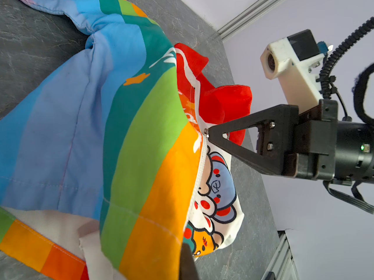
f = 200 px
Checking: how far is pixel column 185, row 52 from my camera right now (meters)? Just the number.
0.346
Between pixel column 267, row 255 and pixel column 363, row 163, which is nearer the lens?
pixel column 363, row 163
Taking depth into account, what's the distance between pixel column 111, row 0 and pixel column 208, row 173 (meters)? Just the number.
0.254
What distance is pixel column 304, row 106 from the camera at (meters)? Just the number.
0.218
